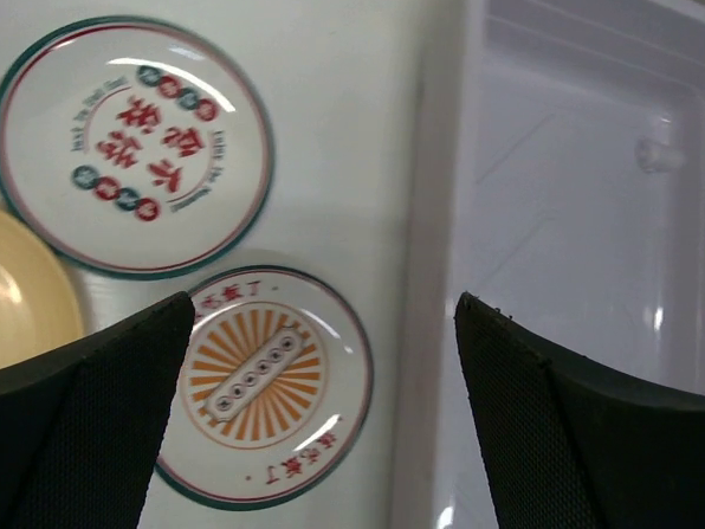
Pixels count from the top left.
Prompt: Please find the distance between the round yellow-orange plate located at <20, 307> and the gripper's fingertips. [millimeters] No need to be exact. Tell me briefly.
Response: About 246mm from the round yellow-orange plate located at <20, 307>.

